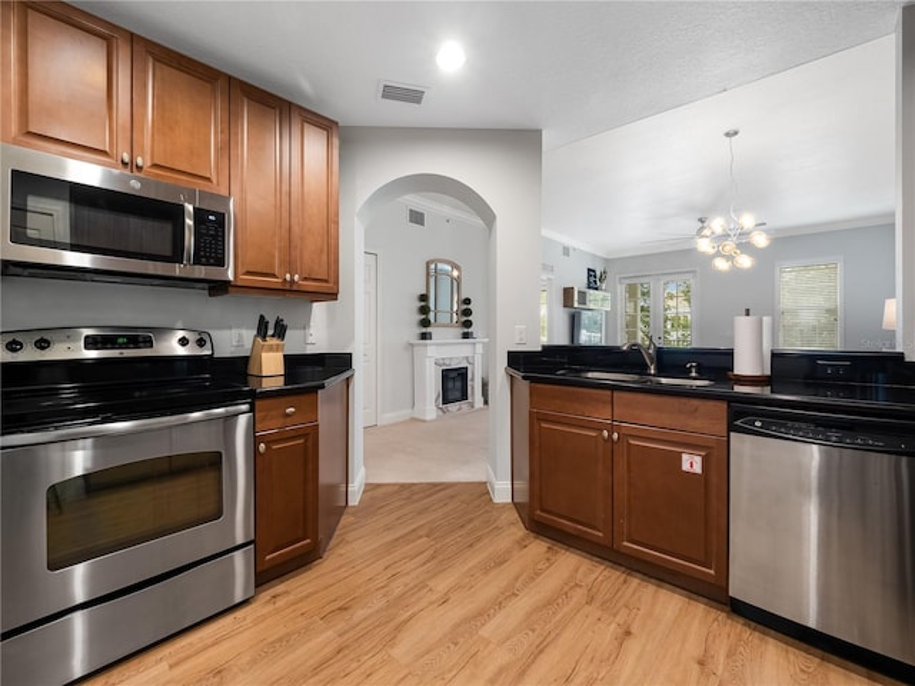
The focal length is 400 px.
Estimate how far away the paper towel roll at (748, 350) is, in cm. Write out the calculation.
Edges: (748, 315), (748, 377)
Real span ≈ 30.6 cm
Span in the image = 377 - 315 = 62 px
Depth = focal length · real span / span in the image = 400 · 30.6 / 62 = 197.4 cm
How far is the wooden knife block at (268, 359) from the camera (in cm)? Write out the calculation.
Edges: (268, 336), (268, 377)
Real span ≈ 22.2 cm
Span in the image = 377 - 336 = 41 px
Depth = focal length · real span / span in the image = 400 · 22.2 / 41 = 216.6 cm
